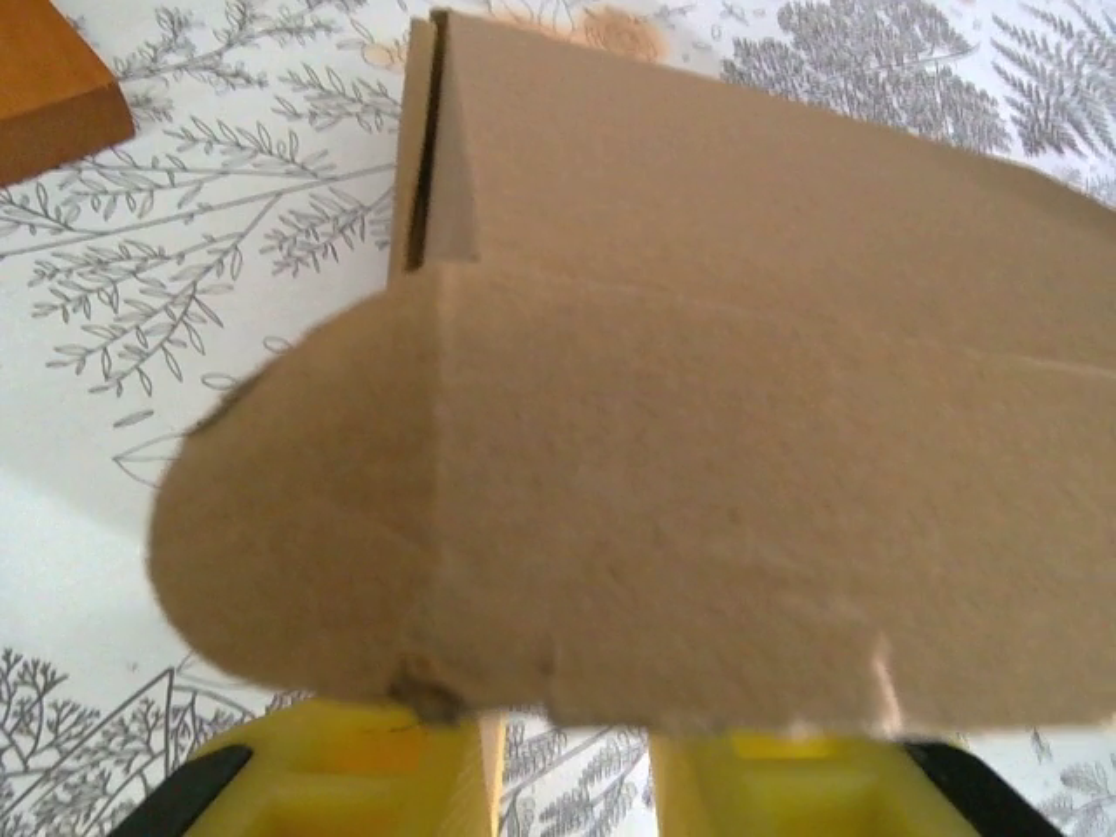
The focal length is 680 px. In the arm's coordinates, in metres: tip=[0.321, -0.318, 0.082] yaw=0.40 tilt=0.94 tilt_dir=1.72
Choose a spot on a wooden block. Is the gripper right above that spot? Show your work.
Wooden block: at (63, 112)
Where the gripper would land: (484, 695)
Error right in the picture: about -0.106 m
Error up in the picture: about 0.121 m
Picture right, in the arm's axes = (cos(yaw), sin(yaw)) = (cos(0.40), sin(0.40)) = (0.921, 0.389)
Picture up, in the arm's axes = (-sin(yaw), cos(yaw)) = (-0.389, 0.921)
Move = error right * picture right + error up * picture up = -0.106 * (0.921, 0.389) + 0.121 * (-0.389, 0.921) = (-0.145, 0.070) m
Target = tip + move = (0.321, -0.318) + (-0.145, 0.070) = (0.176, -0.248) m
Length of the move = sqrt((-0.145)^2 + 0.070^2) = 0.161 m
Lined up (within 0.02 m)? 0.161 >= 0.02, so no
